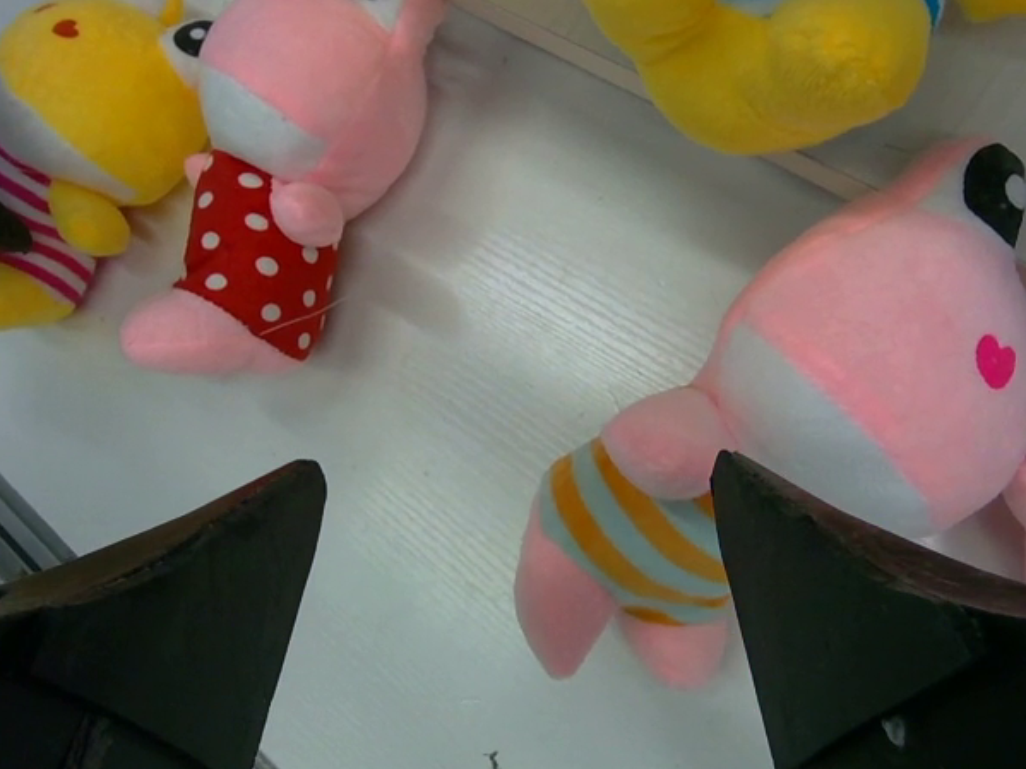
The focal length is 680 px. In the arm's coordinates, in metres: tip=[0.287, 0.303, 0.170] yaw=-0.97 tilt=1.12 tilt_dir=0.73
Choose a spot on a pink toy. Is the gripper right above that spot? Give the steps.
Pink toy: pixel (869, 370)
Going straight down, the gripper lands at: (582, 492)
Error right in the picture ≈ 0.081 m
Error up in the picture ≈ 0.026 m
Picture right, in the arm's axes = (cos(yaw), sin(yaw)) = (cos(-0.97), sin(-0.97)) = (0.565, -0.825)
Picture up, in the arm's axes = (-sin(yaw), cos(yaw)) = (0.825, 0.565)
Move = error right · picture right + error up · picture up = 0.081 · (0.565, -0.825) + 0.026 · (0.825, 0.565) = (0.067, -0.052) m
Target = tip + move = (0.287, 0.303) + (0.067, -0.052) = (0.354, 0.251) m
Distance to move = √(0.067² + (-0.052)²) = 0.085 m
Lined up (within 0.02 m)? 0.085 ≥ 0.02, so no
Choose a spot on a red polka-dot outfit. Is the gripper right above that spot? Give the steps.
Red polka-dot outfit: pixel (271, 281)
Going straight down, the gripper lands at: (582, 492)
Error right in the picture ≈ -0.127 m
Error up in the picture ≈ 0.089 m
Picture right, in the arm's axes = (cos(yaw), sin(yaw)) = (cos(-0.97), sin(-0.97)) = (0.565, -0.825)
Picture up, in the arm's axes = (-sin(yaw), cos(yaw)) = (0.825, 0.565)
Move = error right · picture right + error up · picture up = -0.127 · (0.565, -0.825) + 0.089 · (0.825, 0.565) = (0.002, 0.155) m
Target = tip + move = (0.287, 0.303) + (0.002, 0.155) = (0.289, 0.458) m
Distance to move = √(0.002² + 0.155²) = 0.155 m
Lined up (within 0.02 m)? 0.155 ≥ 0.02, so no
